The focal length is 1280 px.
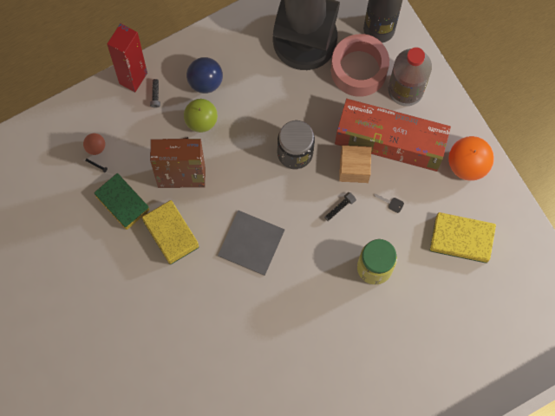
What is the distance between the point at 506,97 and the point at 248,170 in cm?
124.6

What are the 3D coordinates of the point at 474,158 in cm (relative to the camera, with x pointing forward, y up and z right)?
(226.7, 8.8, 34.9)

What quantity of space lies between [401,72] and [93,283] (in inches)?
26.02

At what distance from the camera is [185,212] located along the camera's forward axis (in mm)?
2311

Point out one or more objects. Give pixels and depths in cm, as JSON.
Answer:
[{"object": "box", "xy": [393, 134], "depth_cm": 227.6}, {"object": "jar", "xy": [376, 262], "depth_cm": 218.9}]

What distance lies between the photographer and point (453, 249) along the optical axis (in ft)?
7.453

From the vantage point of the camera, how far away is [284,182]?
7.638ft

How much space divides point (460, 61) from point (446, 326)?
1.295 m

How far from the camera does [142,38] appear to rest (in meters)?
3.405

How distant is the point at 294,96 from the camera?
2.372m

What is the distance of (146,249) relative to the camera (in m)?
2.293

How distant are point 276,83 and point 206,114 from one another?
158 millimetres

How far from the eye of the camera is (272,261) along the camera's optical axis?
2290 mm

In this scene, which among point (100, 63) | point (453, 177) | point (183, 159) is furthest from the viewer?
point (100, 63)

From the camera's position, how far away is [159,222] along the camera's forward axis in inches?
89.39

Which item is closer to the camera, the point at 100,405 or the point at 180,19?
the point at 100,405

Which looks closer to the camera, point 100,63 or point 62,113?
point 62,113

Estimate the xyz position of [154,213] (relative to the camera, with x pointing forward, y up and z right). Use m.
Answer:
(2.275, -0.010, -0.218)
